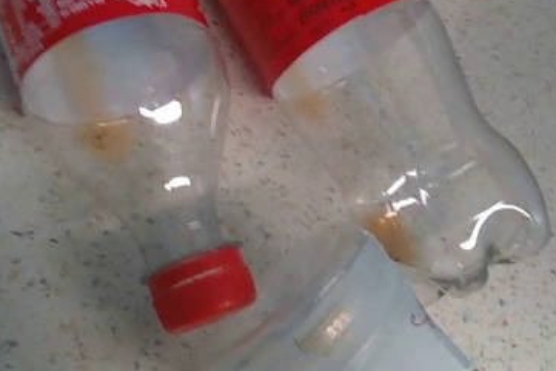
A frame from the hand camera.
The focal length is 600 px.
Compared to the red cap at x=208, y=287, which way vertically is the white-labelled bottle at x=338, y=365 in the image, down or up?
Down
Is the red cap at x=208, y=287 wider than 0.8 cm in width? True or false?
True
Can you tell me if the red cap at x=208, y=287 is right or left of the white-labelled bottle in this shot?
Left
